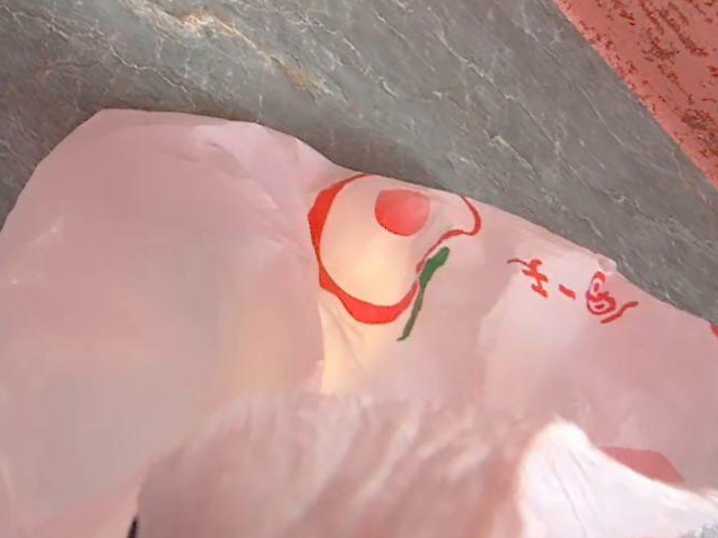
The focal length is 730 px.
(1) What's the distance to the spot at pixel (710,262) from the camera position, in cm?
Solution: 62.7 centimeters
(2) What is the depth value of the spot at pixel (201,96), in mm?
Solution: 316 millimeters
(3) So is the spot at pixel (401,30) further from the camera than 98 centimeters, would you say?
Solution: nope
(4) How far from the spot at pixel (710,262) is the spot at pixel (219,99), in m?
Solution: 0.436 meters
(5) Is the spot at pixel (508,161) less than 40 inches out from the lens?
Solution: yep
